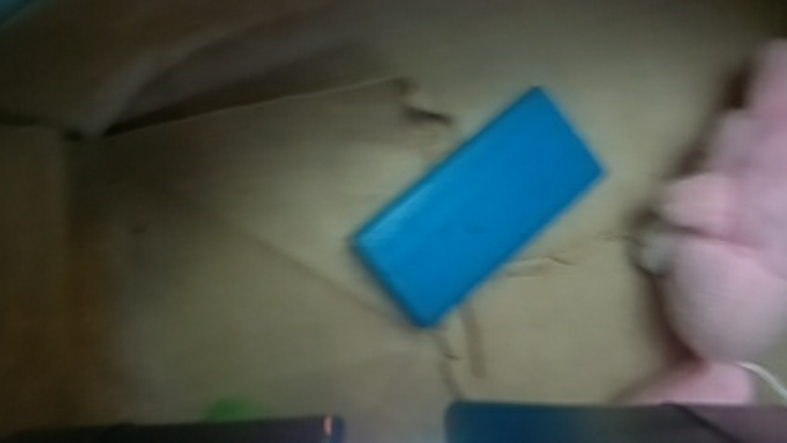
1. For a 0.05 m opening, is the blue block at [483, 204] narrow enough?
Yes
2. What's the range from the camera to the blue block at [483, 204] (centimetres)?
It's roughly 15.8 cm from the lens.
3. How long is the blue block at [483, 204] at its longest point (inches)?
About 2.5 in.
